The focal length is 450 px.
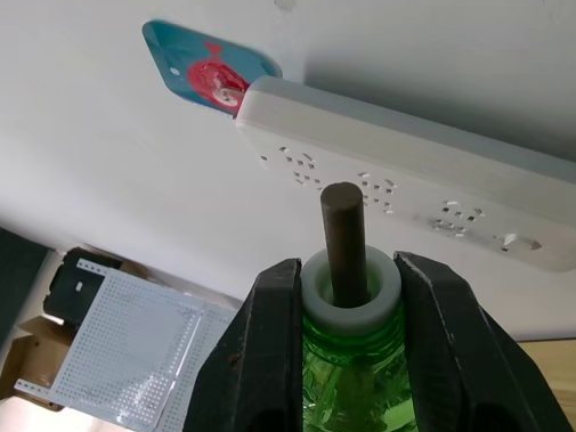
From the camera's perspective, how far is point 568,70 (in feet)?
0.507

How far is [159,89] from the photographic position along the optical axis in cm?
28.3

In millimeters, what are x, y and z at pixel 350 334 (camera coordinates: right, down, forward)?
(12, 22, 83)

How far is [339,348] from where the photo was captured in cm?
8.6

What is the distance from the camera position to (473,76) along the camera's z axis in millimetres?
177

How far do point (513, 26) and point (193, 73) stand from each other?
0.167 m

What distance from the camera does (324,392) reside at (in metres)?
0.094

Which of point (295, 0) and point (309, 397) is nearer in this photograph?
point (309, 397)

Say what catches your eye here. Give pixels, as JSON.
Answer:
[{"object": "clear green plastic liquid bottle", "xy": [351, 401]}]

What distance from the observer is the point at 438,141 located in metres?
0.171

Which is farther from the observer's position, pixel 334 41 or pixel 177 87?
pixel 177 87

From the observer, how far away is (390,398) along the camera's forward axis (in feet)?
0.297

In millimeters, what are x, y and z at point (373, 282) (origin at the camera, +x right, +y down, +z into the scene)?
(18, 13, 91)

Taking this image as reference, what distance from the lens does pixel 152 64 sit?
0.259 metres

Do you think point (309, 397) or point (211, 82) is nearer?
point (309, 397)

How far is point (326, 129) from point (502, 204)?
7.5cm

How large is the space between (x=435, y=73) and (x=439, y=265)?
0.409 feet

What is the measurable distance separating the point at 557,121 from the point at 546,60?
0.036m
